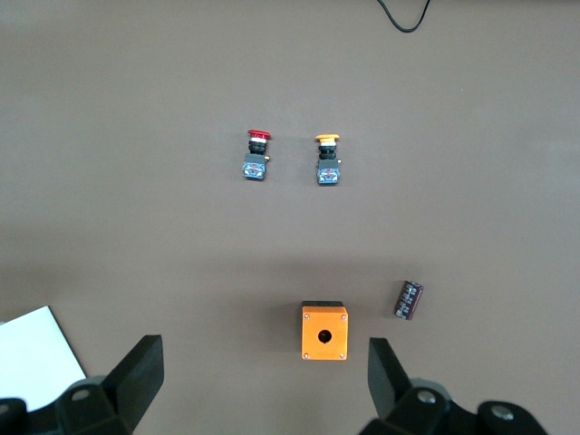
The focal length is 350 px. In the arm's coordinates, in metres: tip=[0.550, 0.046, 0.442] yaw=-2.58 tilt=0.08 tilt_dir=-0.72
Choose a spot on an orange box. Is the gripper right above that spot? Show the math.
Orange box: at (324, 317)
Spot straight below the gripper: (289, 241)
Gap right in the image ≈ 0.056 m
Gap up in the image ≈ -0.117 m
Image right, in the arm's axes = (cos(yaw), sin(yaw)) = (cos(-2.58), sin(-2.58)) = (-0.846, -0.533)
Image up, in the arm's axes = (-sin(yaw), cos(yaw)) = (0.533, -0.846)
Move = gap right × image right + gap up × image up = 0.056 × (-0.846, -0.533) + (-0.117) × (0.533, -0.846) = (-0.110, 0.069) m
Goal = tip + move = (0.550, 0.046) + (-0.110, 0.069) = (0.440, 0.115) m
Distance to move = √((-0.110)² + 0.069²) = 0.130 m
Lined up (within 0.02 m)? 0.130 ≥ 0.02, so no
